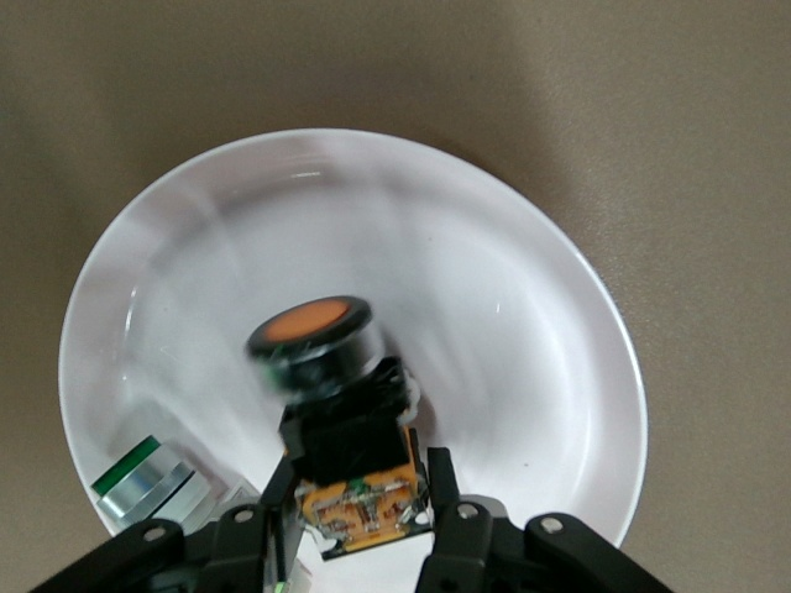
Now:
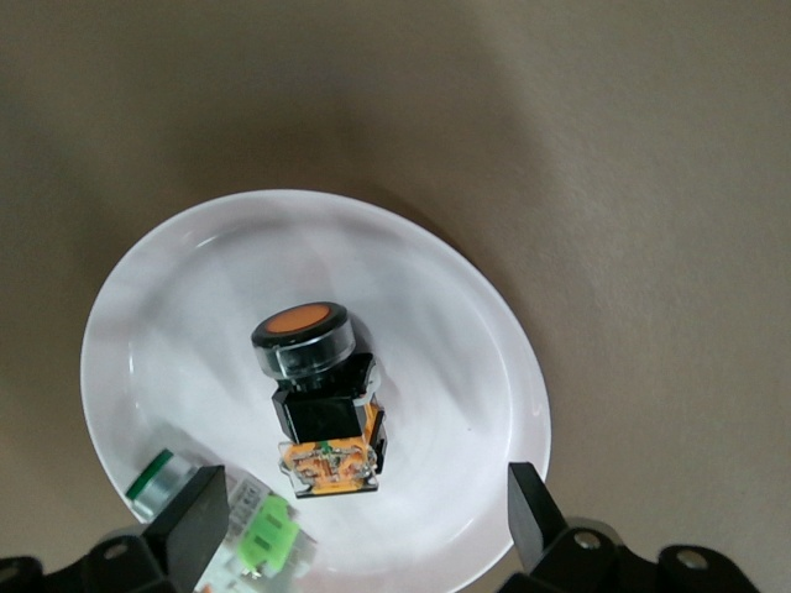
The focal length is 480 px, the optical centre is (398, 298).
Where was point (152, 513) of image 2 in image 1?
[123, 515]
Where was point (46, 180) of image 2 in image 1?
[58, 86]
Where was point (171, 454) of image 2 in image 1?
[157, 443]
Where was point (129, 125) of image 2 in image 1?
[174, 32]
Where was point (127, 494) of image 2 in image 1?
[94, 487]
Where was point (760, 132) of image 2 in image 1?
out of view
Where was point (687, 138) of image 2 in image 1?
out of view
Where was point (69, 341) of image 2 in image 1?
[53, 289]
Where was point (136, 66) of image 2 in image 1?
out of view
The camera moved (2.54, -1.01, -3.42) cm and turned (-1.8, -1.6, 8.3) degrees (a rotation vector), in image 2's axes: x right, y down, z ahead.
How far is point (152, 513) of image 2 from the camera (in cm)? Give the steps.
Match in image 1: (123, 515)
Lens distortion: small
Without the rotation = (123, 515) rotated by (1.8, 1.6, -8.3) degrees = (176, 529)
Disparity in x = 176 - 152 = 24 px
Pixels from centre = 176 - 398 = -222 px
Depth = (focal length * move right - pixels from centre * move ahead) / disparity = (480 * 2.54 - (-222) * (-3.42)) / 24 = (1219.2 - 759.24) / 24 = 459.96 / 24 = 19.2 cm
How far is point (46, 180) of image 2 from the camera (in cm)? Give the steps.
Match in image 1: (58, 86)
Lens distortion: small
Without the rotation = (58, 86) rotated by (1.8, 1.6, -8.3) degrees = (46, 123)
Disparity in y = 123 - 180 = -57 px
Pixels from centre = 123 - 298 = -175 px
Depth = (focal length * move down - pixels from centre * move ahead) / disparity = (480 * (-1.01) - (-175) * (-3.42)) / (-57) = (-484.8 - 598.5) / (-57) = -1083.3 / (-57) = 19.0 cm
